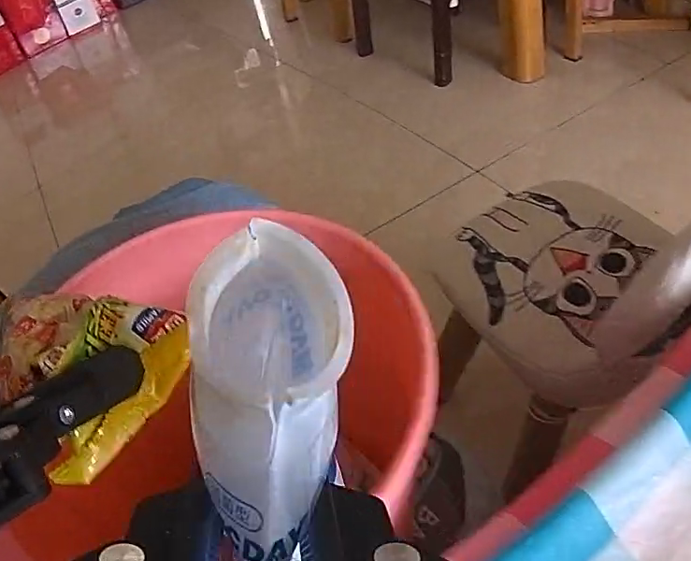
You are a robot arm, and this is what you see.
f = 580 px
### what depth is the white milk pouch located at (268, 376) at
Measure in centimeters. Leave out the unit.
8.4

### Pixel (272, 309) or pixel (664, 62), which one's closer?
pixel (272, 309)

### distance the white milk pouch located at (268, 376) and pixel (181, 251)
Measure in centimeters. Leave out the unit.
24.2

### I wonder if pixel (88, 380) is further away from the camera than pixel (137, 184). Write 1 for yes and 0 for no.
0

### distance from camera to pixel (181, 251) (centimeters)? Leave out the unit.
31.0

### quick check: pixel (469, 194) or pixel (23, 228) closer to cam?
pixel (469, 194)

